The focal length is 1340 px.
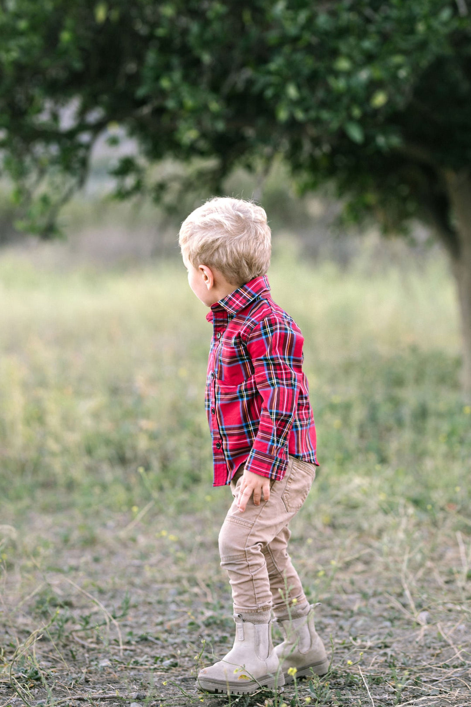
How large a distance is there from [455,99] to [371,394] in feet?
9.43

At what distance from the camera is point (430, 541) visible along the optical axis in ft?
23.4

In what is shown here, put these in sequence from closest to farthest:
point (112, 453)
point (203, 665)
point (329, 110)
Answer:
point (203, 665) → point (329, 110) → point (112, 453)

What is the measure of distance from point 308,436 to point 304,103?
14.8ft

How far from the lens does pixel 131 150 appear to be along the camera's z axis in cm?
1171

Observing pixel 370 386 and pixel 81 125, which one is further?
pixel 370 386

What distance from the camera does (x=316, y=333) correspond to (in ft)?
53.8

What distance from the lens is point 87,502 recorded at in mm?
8805

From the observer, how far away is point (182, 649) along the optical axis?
537 cm

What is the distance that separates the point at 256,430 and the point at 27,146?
20.8 ft

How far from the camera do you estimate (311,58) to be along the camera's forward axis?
8297 millimetres

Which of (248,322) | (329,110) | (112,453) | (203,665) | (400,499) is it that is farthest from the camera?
(112,453)

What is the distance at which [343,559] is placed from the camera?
6.85 meters

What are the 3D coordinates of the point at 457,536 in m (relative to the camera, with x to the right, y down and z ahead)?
(1.19, 0.98, 7.17)

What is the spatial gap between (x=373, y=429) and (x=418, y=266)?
18.5 m

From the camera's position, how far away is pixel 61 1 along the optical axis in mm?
9062

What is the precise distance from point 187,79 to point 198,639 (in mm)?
4690

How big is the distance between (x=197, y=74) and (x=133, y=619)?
15.5ft

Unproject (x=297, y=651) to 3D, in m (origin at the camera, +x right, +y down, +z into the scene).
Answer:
(0.21, 1.02, 4.57)

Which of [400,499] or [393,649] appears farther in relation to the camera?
[400,499]

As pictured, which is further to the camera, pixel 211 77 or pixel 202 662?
pixel 211 77

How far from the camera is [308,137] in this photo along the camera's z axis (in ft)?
34.3

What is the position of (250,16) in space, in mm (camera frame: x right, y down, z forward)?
(98, -2250, 8945)
